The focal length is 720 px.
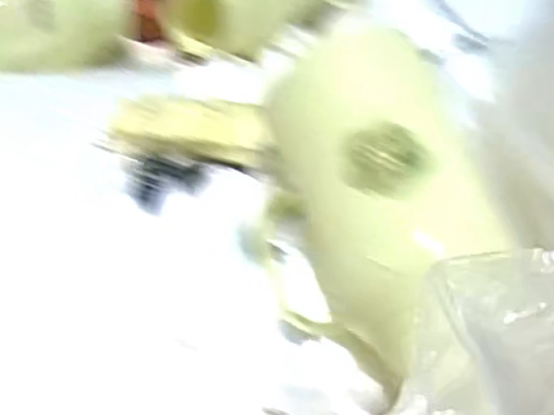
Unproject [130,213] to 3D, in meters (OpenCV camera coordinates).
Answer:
(-0.126, 0.005, 0.608)

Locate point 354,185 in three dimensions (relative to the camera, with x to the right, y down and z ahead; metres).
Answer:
(0.052, -0.015, 0.492)

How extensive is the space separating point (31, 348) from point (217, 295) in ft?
0.50

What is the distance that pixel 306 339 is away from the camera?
1.703ft

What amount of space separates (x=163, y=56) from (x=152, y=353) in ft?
1.39

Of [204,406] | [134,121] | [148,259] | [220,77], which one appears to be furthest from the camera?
[220,77]

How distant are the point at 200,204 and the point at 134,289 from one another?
0.09 metres

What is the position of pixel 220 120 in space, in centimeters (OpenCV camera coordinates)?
(-5.0, -7.8, 63.9)

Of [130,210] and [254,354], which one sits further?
[130,210]

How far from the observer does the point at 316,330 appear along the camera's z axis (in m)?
0.51

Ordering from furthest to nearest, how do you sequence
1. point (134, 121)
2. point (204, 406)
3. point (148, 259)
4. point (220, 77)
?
point (220, 77) → point (134, 121) → point (148, 259) → point (204, 406)

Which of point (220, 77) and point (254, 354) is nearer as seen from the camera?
point (254, 354)

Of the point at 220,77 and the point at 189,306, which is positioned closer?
the point at 189,306

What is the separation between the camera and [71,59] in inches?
31.27

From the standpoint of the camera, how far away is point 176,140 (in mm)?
642

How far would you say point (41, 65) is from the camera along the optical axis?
2.548ft

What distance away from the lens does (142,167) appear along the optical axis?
63.1 centimetres

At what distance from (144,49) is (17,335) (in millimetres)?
410

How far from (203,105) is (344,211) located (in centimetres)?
20.8

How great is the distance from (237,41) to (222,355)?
13.92 inches

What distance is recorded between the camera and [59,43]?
0.78 meters

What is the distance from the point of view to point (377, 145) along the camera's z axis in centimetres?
48.5

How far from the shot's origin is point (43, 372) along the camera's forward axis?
54.6 centimetres
